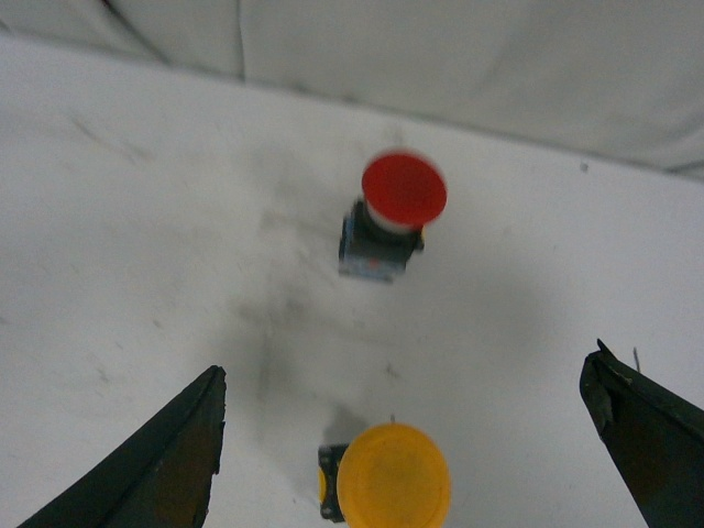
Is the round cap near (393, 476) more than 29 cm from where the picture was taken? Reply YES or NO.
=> NO.
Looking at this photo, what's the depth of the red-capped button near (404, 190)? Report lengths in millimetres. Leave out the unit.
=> 185
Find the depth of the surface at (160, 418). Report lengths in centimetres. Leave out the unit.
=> 8.0
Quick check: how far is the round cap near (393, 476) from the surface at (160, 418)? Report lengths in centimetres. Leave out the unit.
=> 8.6
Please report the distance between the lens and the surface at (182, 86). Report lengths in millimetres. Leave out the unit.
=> 272
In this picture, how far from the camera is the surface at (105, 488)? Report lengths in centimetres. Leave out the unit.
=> 6.5
